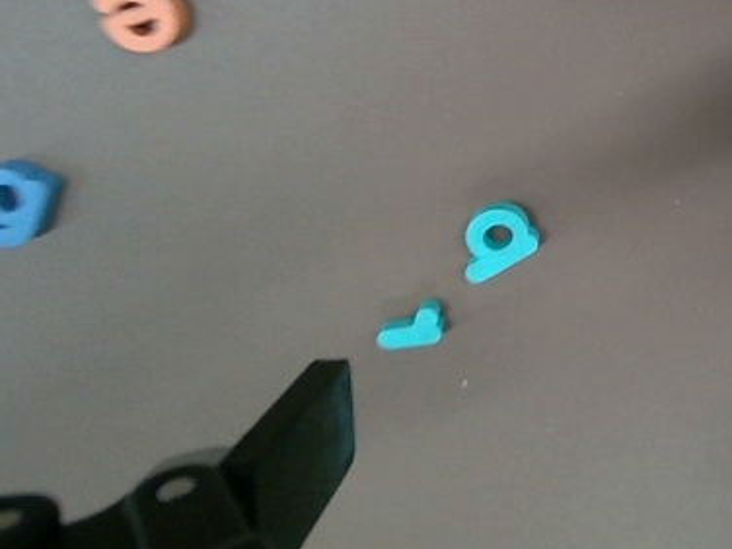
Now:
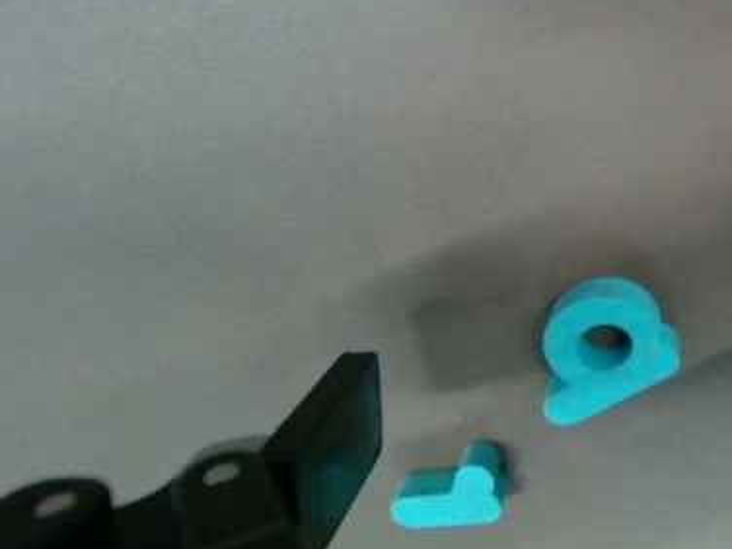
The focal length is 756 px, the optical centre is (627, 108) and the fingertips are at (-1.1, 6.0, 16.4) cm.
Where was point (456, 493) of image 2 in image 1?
[416, 325]
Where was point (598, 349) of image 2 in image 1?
[494, 238]
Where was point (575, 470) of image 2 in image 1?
[484, 308]
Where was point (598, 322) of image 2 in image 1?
[495, 223]
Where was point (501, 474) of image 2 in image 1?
[441, 314]
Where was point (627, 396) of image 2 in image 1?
[511, 264]
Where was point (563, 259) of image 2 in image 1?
[477, 191]
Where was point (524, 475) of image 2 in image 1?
[455, 313]
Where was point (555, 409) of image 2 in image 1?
[471, 274]
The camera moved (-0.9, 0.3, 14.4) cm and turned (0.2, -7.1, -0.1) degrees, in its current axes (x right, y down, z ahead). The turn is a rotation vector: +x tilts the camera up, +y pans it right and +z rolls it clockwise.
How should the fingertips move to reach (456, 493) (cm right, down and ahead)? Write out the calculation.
In image 1: (416, 325)
Lens distortion: small
With the camera's turn undone = (416, 325) rotated by (-0.2, 7.1, 0.1) degrees = (514, 322)
Disparity in y = 322 - 493 = -171 px
Pixels from centre = 322 - 108 = 214 px
Depth = (focal length * move down - pixels from centre * move ahead) / disparity = (756 * 0.3 - 214 * 14.4) / (-171) = (226.8 - 3081.6) / (-171) = -2854.8 / (-171) = 16.7 cm
Right of the camera = (x - centre x) * depth / focal length = (456 - 627) * 16.7 / 756 = -3.8 cm
Down from the camera = (y - centre y) * depth / focal length = (493 - 108) * 16.7 / 756 = 8.5 cm
Offset = (right, down, depth) - fingertips = (-3.8, 8.5, 16.7) - (-1.1, 6.0, 16.4) = (-2.7, 2.5, 0.3) cm
Between the fingers? no
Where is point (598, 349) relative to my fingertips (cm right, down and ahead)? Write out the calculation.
In image 1: (494, 238)
Lens distortion: small
With the camera's turn undone = (494, 238) rotated by (-0.2, 7.1, 0.1) degrees = (589, 239)
Disparity in y = 239 - 349 = -110 px
Pixels from centre = 239 - 108 = 131 px
Depth = (focal length * move down - pixels from centre * move ahead) / disparity = (756 * 0.3 - 131 * 14.4) / (-110) = (226.8 - 1886.4) / (-110) = -1659.6 / (-110) = 15.1 cm
Right of the camera = (x - centre x) * depth / focal length = (598 - 627) * 15.1 / 756 = -0.6 cm
Down from the camera = (y - centre y) * depth / focal length = (349 - 108) * 15.1 / 756 = 4.8 cm
Offset = (right, down, depth) - fingertips = (-0.6, 4.8, 15.1) - (-1.1, 6.0, 16.4) = (0.5, -1.2, -1.3) cm
Between the fingers? maybe
